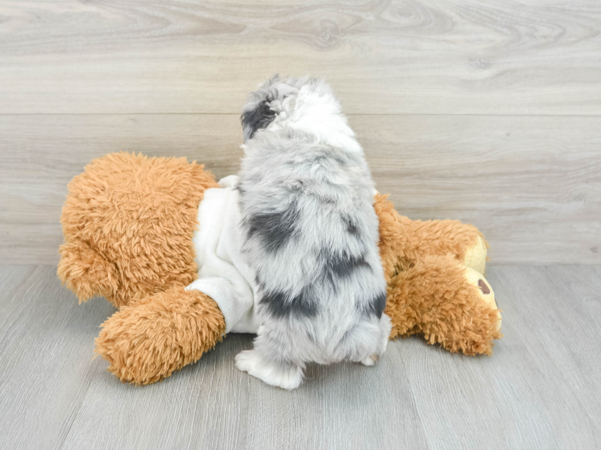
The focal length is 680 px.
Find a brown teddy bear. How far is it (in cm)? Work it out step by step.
Location: (188, 321)
Endpoints: (61, 252), (492, 293)
Apparent size = √((492 - 61)² + (293 - 252)²) = 433 px
Real size ≈ 47.1 cm
Distance = focal length · real size / apparent size = 680 · 47.1 / 433 = 74.0 cm
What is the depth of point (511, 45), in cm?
80.4
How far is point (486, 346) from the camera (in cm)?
73.4
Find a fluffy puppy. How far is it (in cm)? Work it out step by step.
Location: (308, 235)
Endpoints: (294, 80), (321, 362)
Apparent size = √((321 - 294)² + (362 - 80)²) = 283 px
Real size ≈ 26.8 cm
Distance = focal length · real size / apparent size = 680 · 26.8 / 283 = 64.4 cm
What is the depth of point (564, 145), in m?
0.856
